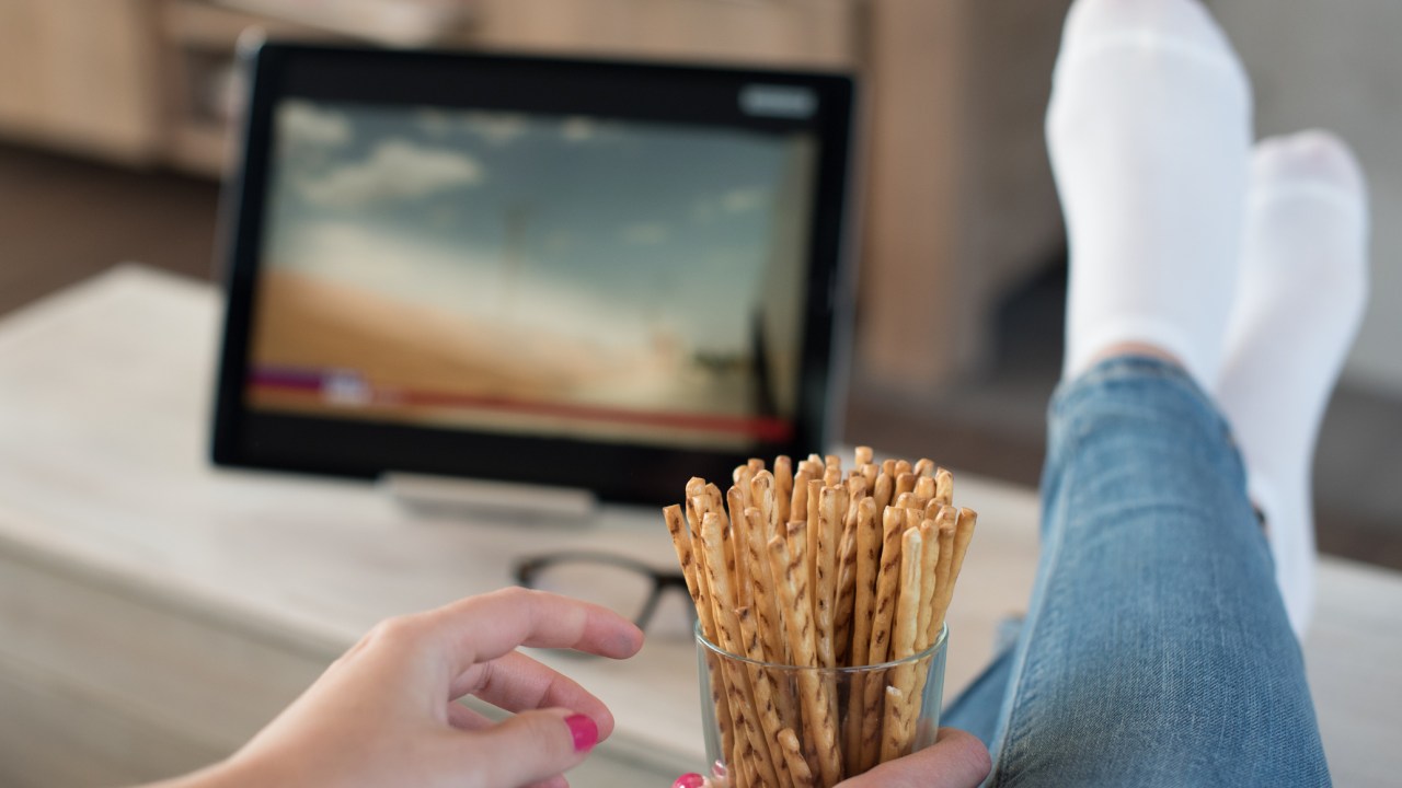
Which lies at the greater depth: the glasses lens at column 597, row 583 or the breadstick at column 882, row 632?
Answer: the glasses lens
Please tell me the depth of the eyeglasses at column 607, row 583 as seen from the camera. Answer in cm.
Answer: 87.1cm
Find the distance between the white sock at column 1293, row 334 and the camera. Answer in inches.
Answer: 38.9in
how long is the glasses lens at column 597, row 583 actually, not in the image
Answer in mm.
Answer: 47mm
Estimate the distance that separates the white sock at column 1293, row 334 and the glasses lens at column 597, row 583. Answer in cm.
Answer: 35.8cm
